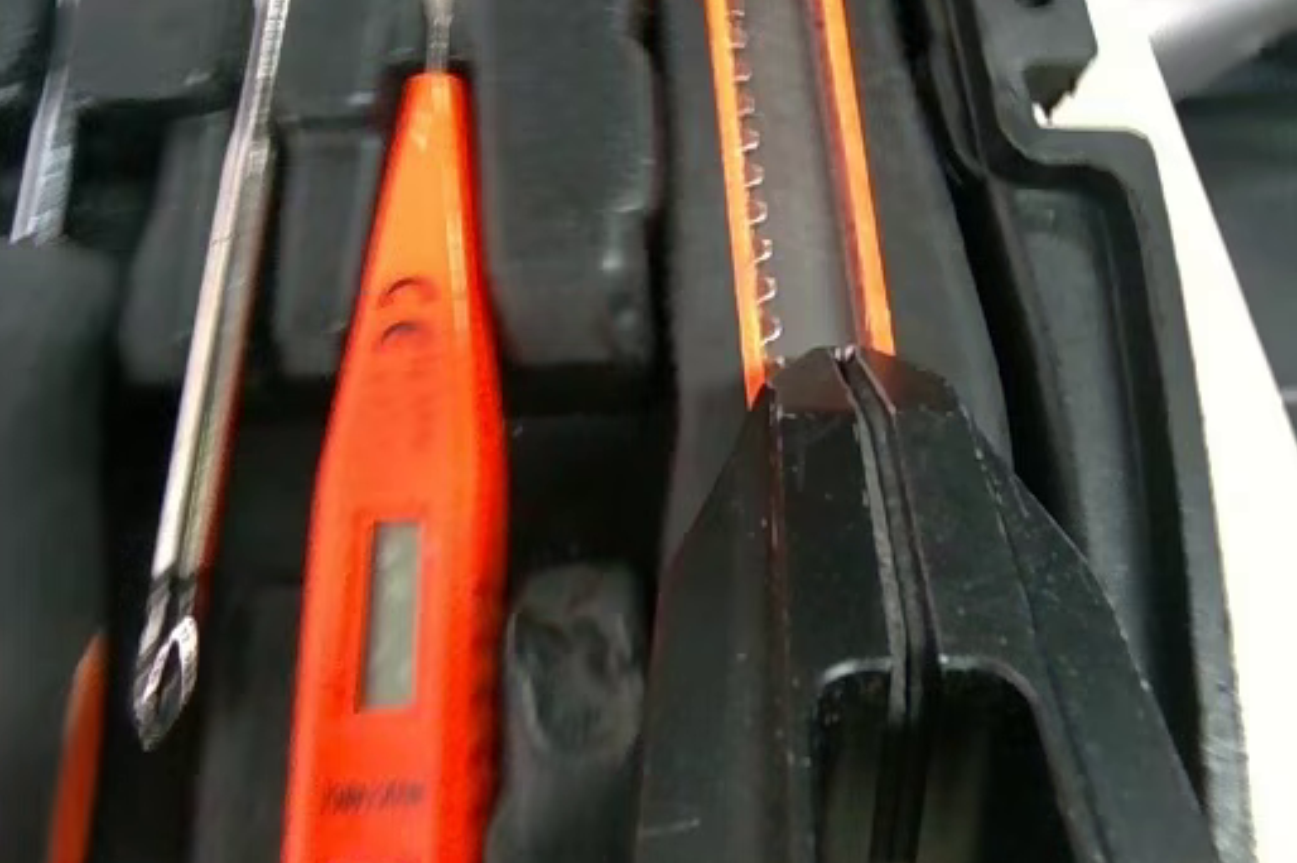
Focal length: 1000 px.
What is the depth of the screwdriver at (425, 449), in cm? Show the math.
Physical span ~ 1.6 cm
Endpoints: (327, 441), (503, 456)
Span in the image = sqrt((503 - 327)**2 + (456 - 441)**2) = 177 px
Depth = focal length * physical span / span in the image = 1000 * 1.6 / 177 = 9.0 cm
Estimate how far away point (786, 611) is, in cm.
6.1
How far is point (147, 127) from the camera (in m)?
0.110
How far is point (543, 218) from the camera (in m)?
0.105
